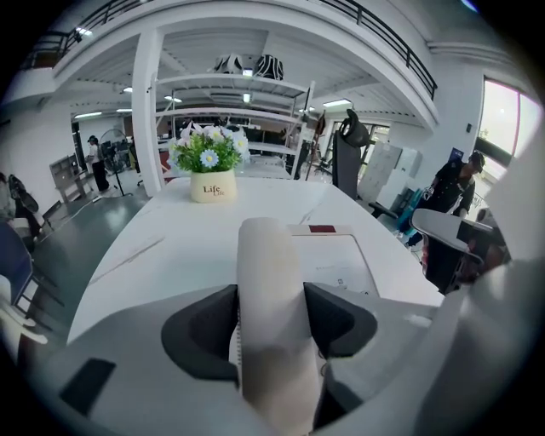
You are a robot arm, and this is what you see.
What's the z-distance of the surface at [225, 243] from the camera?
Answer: approx. 210 millimetres
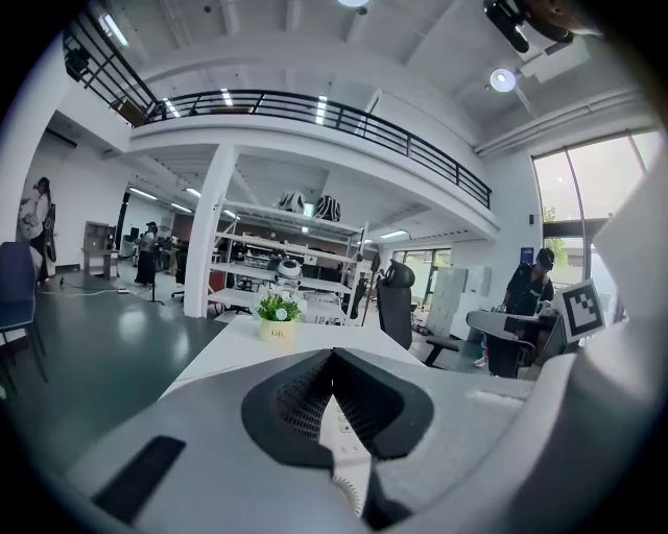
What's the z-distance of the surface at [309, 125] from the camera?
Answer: approx. 1578 millimetres
